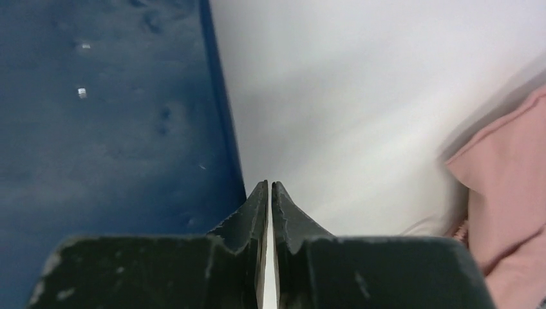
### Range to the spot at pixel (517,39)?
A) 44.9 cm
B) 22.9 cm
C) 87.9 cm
B) 22.9 cm

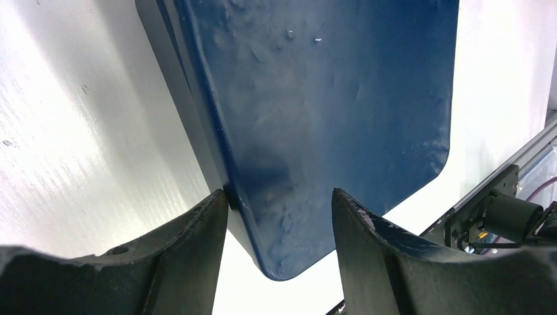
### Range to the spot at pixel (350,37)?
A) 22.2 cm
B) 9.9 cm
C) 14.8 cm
C) 14.8 cm

